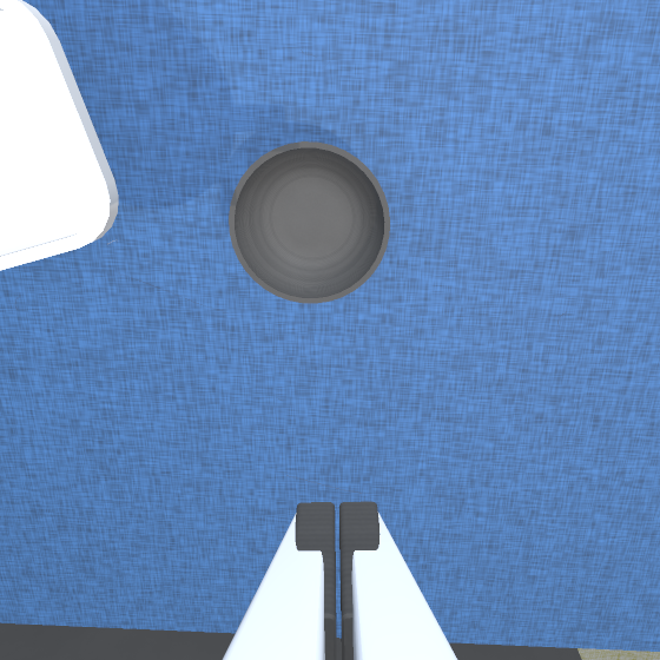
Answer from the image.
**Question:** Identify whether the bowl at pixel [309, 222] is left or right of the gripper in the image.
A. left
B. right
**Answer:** A

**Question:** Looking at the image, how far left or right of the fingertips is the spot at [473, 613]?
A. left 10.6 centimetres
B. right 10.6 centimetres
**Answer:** B

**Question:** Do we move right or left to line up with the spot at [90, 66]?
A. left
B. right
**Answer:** A

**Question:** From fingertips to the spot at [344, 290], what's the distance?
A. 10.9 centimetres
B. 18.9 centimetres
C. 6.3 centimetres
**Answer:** B

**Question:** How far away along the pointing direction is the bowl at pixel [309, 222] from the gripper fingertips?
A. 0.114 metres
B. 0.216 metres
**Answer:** B

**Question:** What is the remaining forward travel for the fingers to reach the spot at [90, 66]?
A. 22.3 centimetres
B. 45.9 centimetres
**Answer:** A

